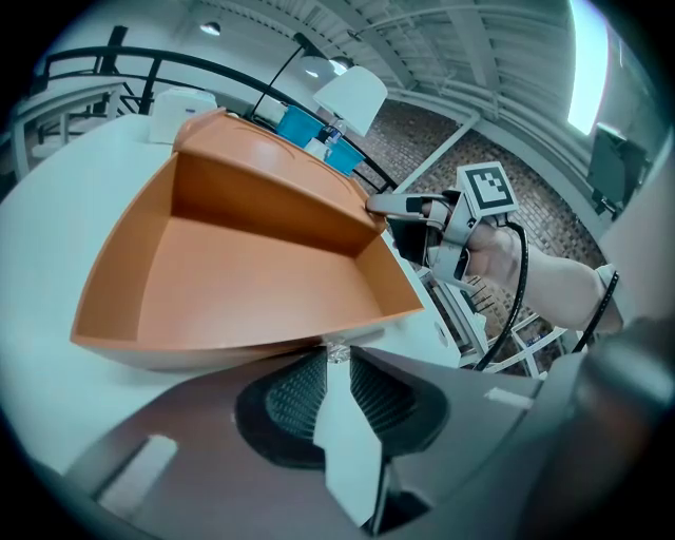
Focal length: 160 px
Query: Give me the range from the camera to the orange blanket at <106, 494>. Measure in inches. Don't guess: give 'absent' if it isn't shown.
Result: absent
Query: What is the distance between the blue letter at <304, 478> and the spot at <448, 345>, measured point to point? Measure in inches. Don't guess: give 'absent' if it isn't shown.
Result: absent
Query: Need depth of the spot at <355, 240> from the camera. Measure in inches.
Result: Estimated at 9 inches.
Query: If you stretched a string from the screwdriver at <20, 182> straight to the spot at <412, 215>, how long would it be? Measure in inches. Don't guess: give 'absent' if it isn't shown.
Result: absent
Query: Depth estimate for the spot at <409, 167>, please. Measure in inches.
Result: 83 inches.
